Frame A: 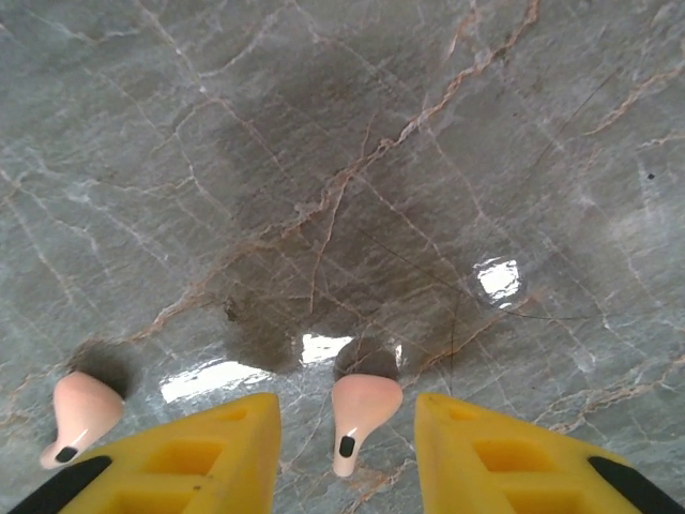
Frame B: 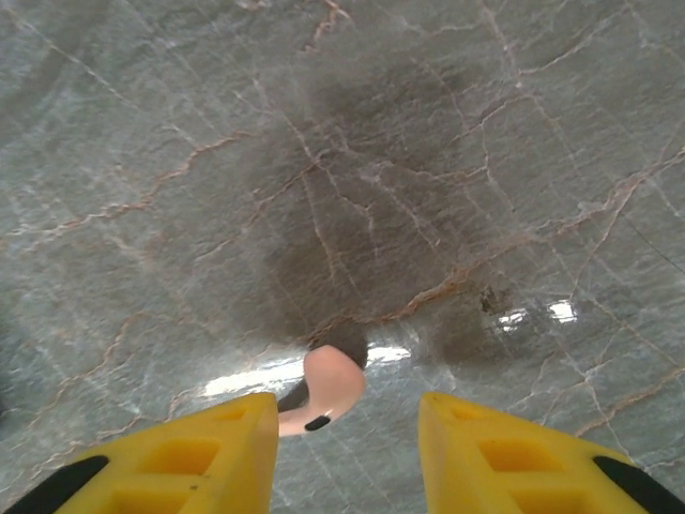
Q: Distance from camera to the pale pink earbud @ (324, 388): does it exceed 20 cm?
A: No.
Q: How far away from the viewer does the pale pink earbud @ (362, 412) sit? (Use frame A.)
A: Maybe 9.6 cm.
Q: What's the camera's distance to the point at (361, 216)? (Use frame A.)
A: 9.0 cm, roughly.
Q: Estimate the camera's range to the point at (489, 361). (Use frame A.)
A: 10.2 cm, roughly.
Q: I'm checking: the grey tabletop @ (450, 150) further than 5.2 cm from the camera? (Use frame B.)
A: Yes.
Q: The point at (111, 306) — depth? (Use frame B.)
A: It's about 11.1 cm away.
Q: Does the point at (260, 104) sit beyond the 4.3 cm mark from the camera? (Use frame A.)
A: Yes.
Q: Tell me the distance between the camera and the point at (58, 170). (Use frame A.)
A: About 8.6 cm from the camera.
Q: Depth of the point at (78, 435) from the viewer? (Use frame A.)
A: About 9.5 cm from the camera.
